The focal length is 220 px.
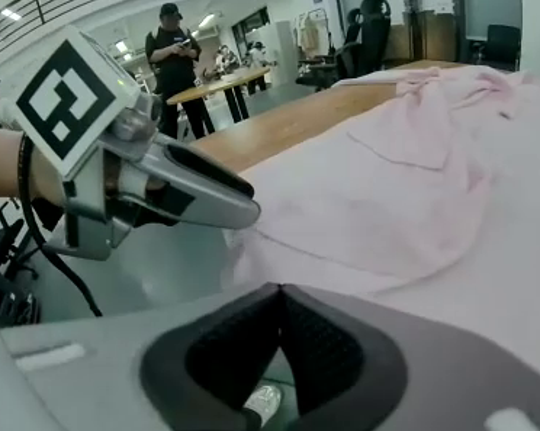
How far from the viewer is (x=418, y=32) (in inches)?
96.92

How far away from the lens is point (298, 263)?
177mm

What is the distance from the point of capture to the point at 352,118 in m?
0.317

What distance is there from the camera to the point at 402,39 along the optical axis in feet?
9.133

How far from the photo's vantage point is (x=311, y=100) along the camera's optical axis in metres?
0.490

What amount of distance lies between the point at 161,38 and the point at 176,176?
2307 mm

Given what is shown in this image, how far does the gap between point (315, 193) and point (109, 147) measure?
0.186m

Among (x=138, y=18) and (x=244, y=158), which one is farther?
(x=138, y=18)

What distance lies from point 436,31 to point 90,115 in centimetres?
456.7

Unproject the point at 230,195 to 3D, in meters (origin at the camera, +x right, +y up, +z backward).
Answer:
(-0.033, 0.016, -0.179)

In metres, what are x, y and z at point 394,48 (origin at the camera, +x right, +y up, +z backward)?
(2.379, 3.112, -3.034)

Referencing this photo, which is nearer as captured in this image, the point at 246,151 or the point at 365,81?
the point at 246,151

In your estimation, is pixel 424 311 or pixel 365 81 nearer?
pixel 424 311

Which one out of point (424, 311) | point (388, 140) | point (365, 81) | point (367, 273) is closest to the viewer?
point (424, 311)

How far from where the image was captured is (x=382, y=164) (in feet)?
0.728

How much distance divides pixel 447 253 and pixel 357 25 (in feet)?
7.605

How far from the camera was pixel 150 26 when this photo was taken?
145.52 inches

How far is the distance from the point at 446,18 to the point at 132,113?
4.484m

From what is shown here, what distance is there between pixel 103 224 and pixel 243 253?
4.80 inches

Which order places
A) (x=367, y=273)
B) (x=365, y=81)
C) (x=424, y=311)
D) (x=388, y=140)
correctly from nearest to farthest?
(x=424, y=311)
(x=367, y=273)
(x=388, y=140)
(x=365, y=81)

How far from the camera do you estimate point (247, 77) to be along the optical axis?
4.926 ft

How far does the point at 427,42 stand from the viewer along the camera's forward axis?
2475 mm

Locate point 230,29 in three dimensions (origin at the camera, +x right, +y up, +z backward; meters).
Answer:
(-1.392, 5.911, -5.469)
